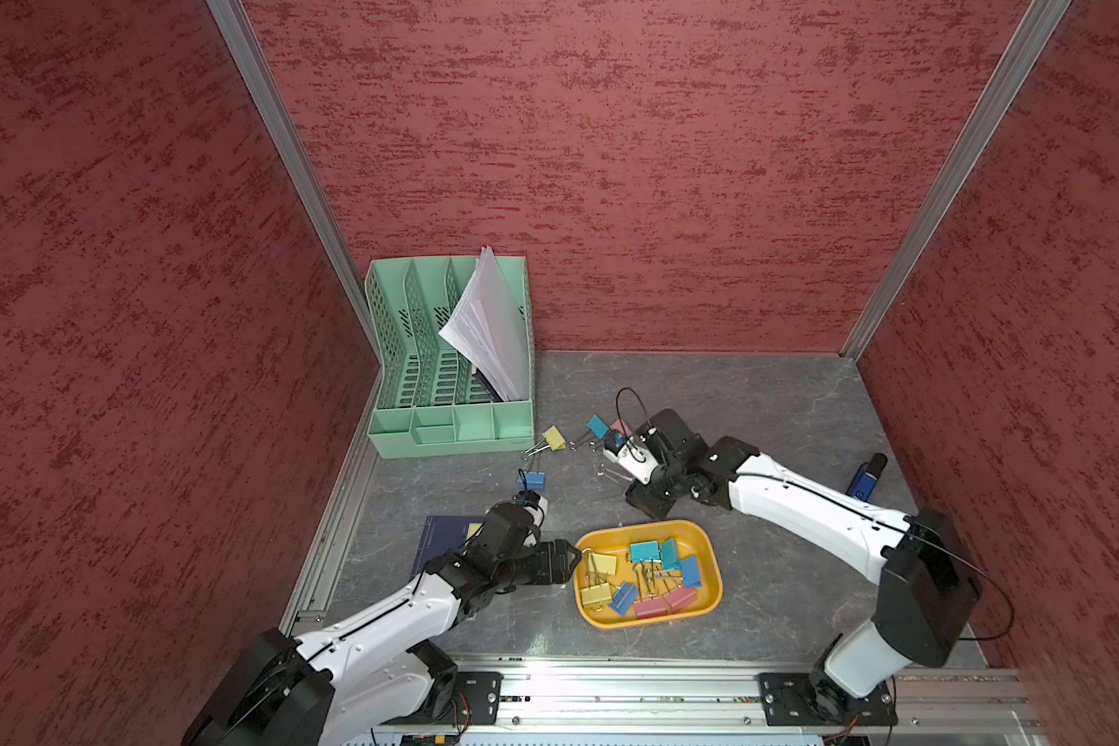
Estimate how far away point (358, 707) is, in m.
0.524
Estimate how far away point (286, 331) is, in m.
0.879
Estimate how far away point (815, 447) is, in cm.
106.4
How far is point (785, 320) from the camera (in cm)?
119.1
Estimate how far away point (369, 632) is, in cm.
49.5
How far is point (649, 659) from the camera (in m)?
0.803
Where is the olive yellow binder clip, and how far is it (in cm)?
(602, 564), 86.8 cm
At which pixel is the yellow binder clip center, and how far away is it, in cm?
(593, 594), 83.5 cm
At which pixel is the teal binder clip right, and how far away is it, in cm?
(670, 548), 88.7 cm
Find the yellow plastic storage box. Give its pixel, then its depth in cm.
(647, 574), 87.6 cm
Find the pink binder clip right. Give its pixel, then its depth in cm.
(681, 599), 83.1 cm
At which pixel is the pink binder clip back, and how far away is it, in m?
(655, 606), 0.845 m
